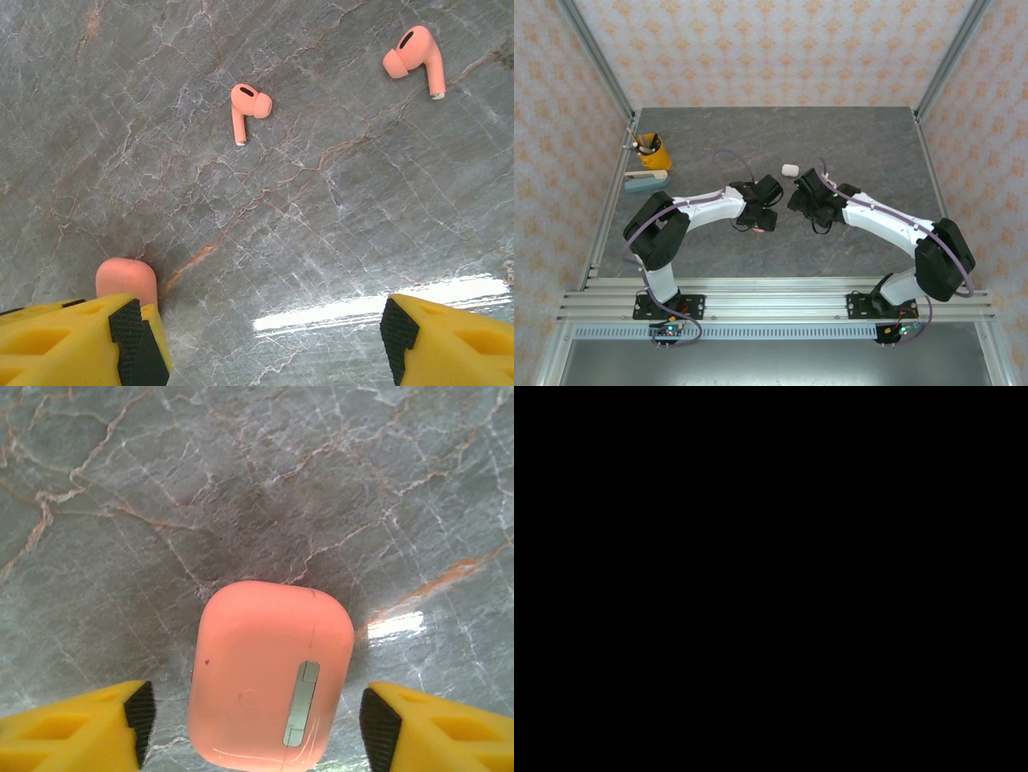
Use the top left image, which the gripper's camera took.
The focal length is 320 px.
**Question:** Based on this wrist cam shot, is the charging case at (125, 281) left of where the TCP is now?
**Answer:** Yes.

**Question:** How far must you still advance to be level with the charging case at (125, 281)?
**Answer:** 9.0 centimetres.

